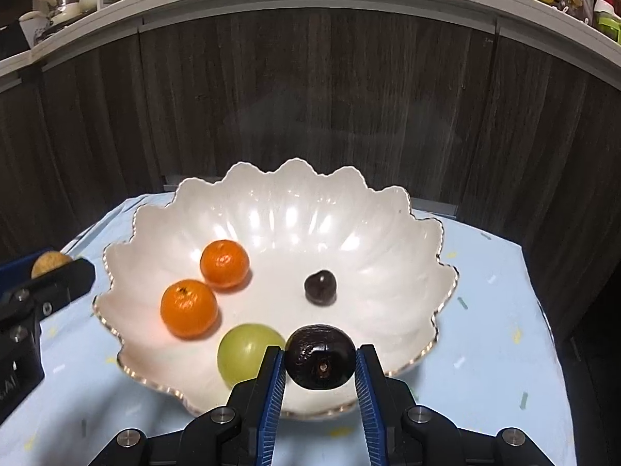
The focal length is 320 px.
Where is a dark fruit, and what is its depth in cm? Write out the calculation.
Pixel: (318, 359)
Edge pixels: (284, 356), (354, 356)
Size in pixels = 354 − 284 = 70 px
Physical size ≈ 2.7 cm
Distance = focal length × physical size / size in pixels = 320 × 2.7 / 70 = 12.3 cm
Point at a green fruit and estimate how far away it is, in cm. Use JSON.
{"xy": [241, 350], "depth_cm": 18.9}
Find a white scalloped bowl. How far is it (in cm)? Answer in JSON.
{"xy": [298, 222], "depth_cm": 33.9}
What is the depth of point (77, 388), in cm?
19.6
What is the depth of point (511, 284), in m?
0.287
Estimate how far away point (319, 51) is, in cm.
39.1
